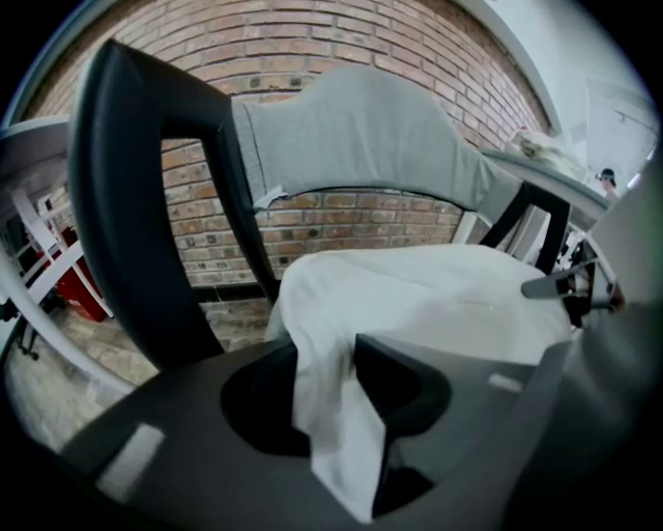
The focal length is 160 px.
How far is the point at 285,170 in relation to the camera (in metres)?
0.177

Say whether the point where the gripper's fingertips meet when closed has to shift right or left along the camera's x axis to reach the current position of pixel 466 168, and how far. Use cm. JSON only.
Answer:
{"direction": "right", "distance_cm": 28.5}

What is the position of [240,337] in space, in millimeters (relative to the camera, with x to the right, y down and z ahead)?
(-394, 330, 574)

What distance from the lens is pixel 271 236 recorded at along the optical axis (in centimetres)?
54.0

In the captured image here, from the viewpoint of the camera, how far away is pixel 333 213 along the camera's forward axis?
538 mm

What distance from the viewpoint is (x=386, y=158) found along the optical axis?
27.7 cm

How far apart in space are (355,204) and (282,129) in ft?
1.373

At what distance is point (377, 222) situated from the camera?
0.599 metres

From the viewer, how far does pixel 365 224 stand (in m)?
0.594

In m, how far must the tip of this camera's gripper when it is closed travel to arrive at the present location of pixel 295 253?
0.525

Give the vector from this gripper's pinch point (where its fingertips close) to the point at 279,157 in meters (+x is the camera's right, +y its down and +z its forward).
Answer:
(-0.071, -0.175, 0.049)

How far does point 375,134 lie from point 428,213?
515 mm

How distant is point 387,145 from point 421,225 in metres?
0.498

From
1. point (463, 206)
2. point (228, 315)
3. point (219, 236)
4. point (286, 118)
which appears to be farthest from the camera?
point (228, 315)

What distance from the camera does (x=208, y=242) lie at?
1.587ft

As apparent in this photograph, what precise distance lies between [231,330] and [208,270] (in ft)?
0.920

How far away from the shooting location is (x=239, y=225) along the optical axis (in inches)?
5.41

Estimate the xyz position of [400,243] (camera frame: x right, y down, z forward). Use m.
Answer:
(0.317, -0.083, 0.696)

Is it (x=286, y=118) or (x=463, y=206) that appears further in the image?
(x=463, y=206)

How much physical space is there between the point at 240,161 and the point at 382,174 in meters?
0.276

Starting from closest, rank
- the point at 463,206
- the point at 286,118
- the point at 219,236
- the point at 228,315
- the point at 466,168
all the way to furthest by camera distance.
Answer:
the point at 286,118, the point at 466,168, the point at 463,206, the point at 219,236, the point at 228,315

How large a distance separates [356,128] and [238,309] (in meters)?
0.794

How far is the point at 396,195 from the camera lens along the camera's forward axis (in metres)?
0.545

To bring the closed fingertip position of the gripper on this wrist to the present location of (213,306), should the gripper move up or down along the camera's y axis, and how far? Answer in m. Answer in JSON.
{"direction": "down", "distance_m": 0.169}

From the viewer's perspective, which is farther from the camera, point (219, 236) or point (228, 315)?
point (228, 315)

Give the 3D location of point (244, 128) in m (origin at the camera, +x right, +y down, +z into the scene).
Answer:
(-0.077, -0.117, 0.102)
